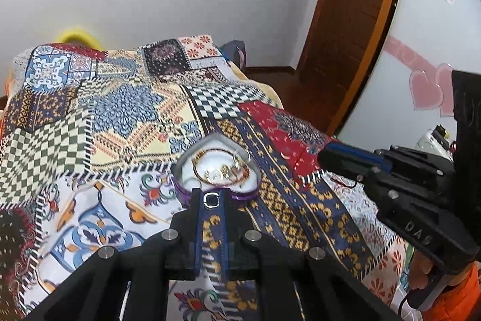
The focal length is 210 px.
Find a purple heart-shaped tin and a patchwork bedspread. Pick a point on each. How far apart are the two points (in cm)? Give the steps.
Purple heart-shaped tin: pixel (219, 173), depth: about 24.2 cm
Patchwork bedspread: pixel (131, 114), depth: about 30.3 cm
Gap in the image plane: about 15.5 cm
Depth gap = 30.3 - 24.2 = 6.1 cm
Straight-line distance = sqrt(gap in the image plane^2 + depth gap^2) = sqrt(15.5^2 + 6.1^2) = 16.7 cm
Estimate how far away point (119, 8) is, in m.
1.001
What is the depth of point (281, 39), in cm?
178.9
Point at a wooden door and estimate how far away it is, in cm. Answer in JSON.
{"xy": [354, 3], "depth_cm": 116.8}
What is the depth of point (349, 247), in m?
0.189
